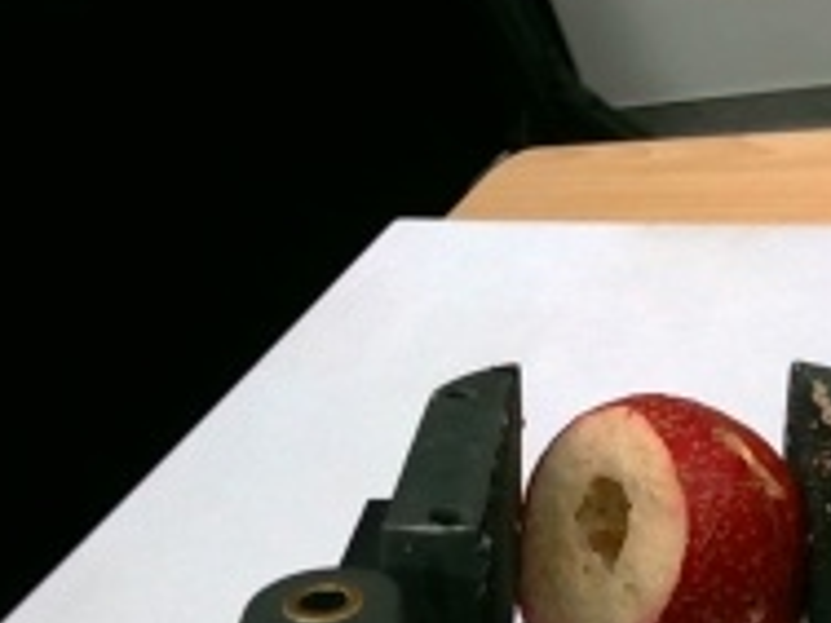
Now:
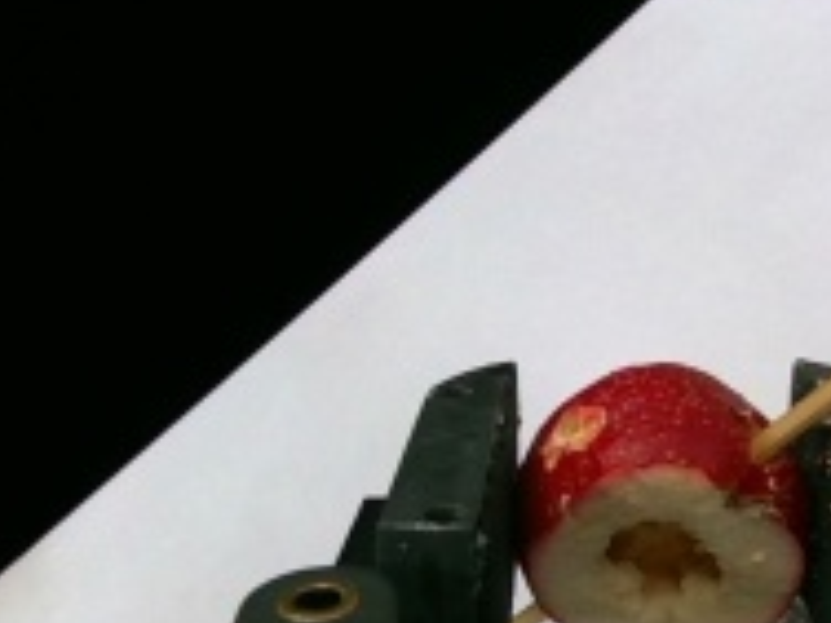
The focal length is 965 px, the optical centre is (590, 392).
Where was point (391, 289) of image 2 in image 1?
[111, 570]
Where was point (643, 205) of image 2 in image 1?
[330, 480]
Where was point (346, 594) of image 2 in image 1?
on the gripper
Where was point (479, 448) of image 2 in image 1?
on the gripper
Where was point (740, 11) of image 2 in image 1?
[427, 275]
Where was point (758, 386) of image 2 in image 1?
out of view
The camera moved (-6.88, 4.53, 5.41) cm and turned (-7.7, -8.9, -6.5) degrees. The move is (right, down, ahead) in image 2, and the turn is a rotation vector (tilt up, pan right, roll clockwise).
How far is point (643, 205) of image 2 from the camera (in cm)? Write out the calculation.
In image 1: (330, 480)
Lens distortion: small
Without the rotation = (330, 480) rotated by (7.7, 8.9, 6.5) degrees = (485, 329)
Disparity in x = 485 − 643 = -158 px
Pixels from centre = 485 − 590 = -105 px
Depth = (focal length × move right − pixels from centre × move ahead) / disparity = (965 × (-6.88) − (-105) × 5.41) / (-158) = (-6639.2 − (-568.05)) / (-158) = -6071.15 / (-158) = 38.4 cm
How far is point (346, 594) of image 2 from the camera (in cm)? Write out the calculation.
In image 1: it moves with the camera, so can't triangulate
Estimated depth ≈ 6.8 cm
